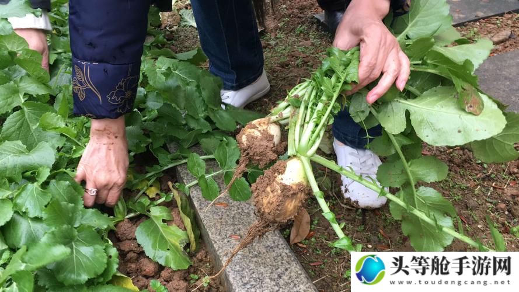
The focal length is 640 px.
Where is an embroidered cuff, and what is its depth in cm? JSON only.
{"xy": [104, 88], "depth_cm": 108.6}
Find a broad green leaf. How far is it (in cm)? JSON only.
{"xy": [450, 118], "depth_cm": 107.1}
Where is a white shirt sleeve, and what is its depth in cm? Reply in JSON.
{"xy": [31, 21], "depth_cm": 137.9}
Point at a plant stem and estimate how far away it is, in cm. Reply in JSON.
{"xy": [392, 198], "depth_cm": 108.3}
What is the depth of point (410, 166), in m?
1.127
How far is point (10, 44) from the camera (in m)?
1.304
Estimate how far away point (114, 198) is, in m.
1.200
